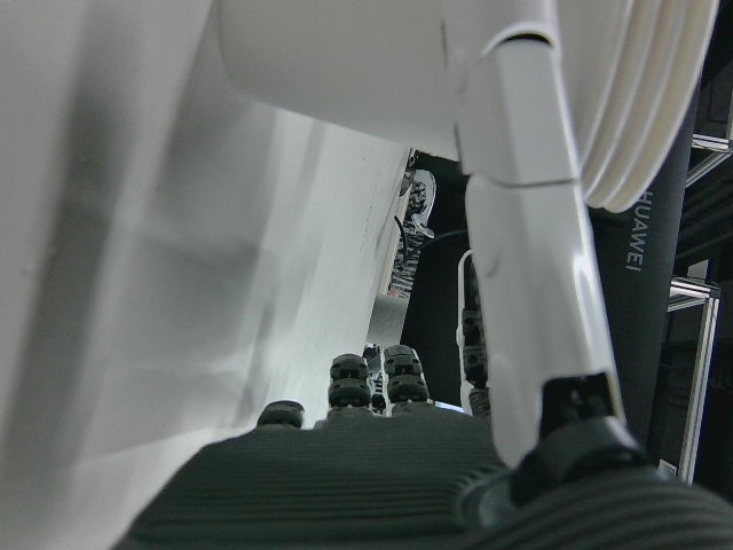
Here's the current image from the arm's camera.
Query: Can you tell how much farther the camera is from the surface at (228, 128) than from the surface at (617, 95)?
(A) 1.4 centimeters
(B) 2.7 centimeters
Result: (B)
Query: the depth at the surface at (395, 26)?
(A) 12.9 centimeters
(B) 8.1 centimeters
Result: (A)
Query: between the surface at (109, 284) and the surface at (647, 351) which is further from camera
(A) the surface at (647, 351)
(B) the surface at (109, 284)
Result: (A)
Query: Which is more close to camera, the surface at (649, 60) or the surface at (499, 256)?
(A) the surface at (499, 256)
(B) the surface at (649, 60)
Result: (A)
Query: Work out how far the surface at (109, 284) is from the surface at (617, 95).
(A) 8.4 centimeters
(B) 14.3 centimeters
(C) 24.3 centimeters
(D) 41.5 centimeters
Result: (B)
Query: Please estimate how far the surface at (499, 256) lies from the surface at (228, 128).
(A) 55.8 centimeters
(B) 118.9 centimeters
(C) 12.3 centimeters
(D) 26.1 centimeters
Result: (C)
